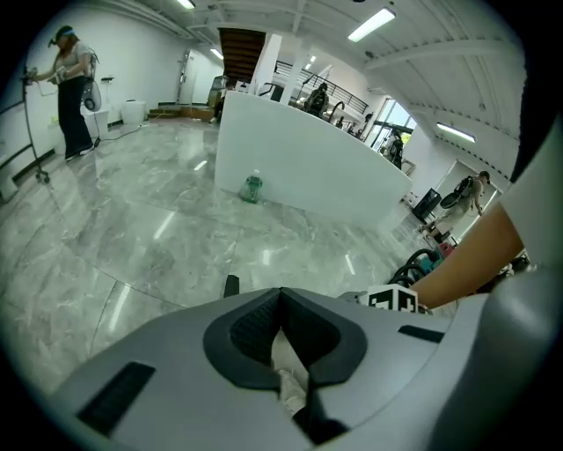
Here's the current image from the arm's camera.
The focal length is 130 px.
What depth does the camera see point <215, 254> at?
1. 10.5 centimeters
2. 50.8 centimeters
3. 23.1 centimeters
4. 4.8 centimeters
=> 2
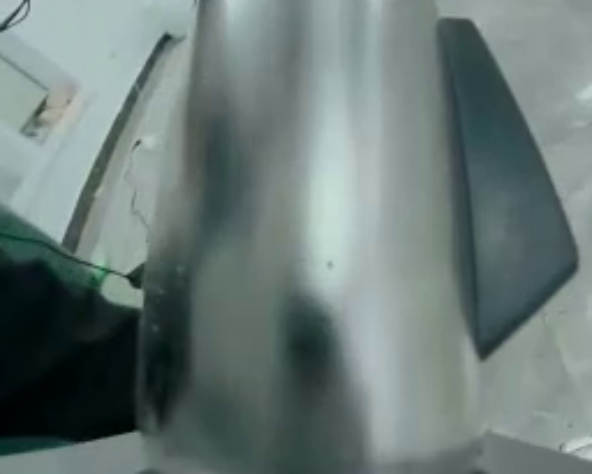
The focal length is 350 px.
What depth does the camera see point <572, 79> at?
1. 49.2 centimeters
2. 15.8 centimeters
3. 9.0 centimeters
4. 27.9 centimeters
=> 1
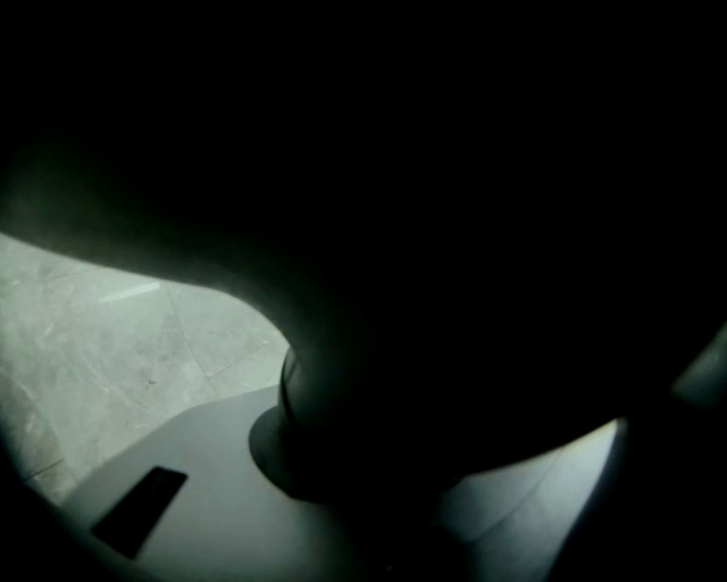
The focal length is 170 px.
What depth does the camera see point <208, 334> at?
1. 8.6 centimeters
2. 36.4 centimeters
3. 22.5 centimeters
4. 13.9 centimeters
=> 2
